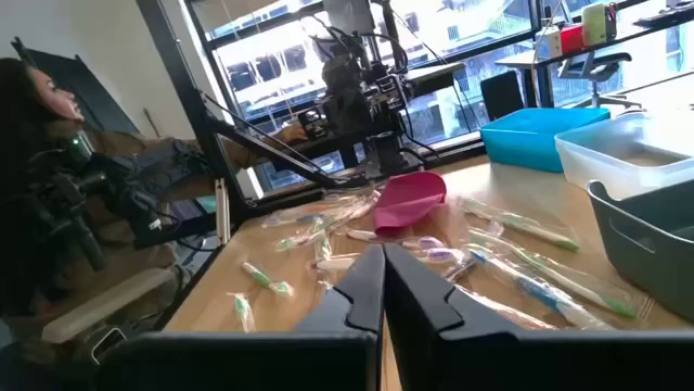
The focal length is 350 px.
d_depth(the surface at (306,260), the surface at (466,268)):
14 cm
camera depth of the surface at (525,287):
34 cm
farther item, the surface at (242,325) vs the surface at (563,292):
The surface at (242,325)
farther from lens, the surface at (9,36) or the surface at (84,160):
The surface at (9,36)
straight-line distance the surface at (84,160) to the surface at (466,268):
81 cm
